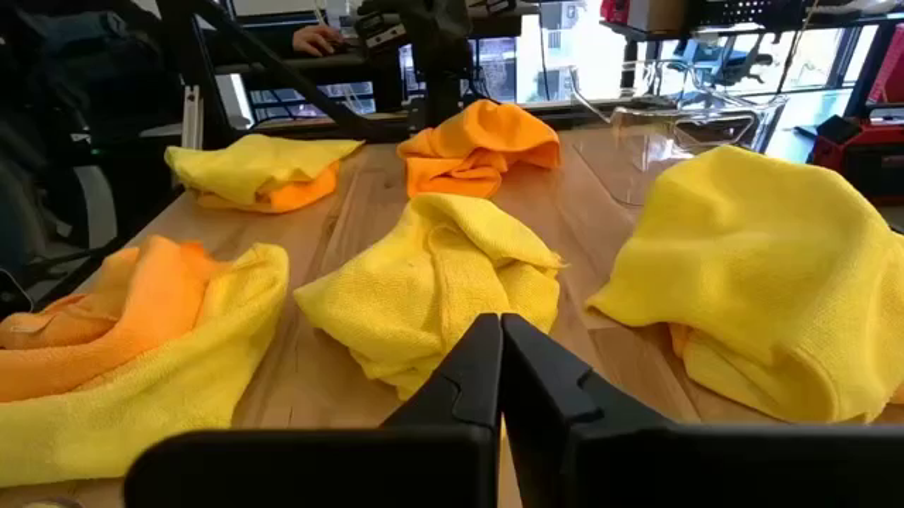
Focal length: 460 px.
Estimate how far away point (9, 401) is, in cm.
23.5
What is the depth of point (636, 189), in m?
0.535
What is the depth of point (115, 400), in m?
0.244
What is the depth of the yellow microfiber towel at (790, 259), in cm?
29.6
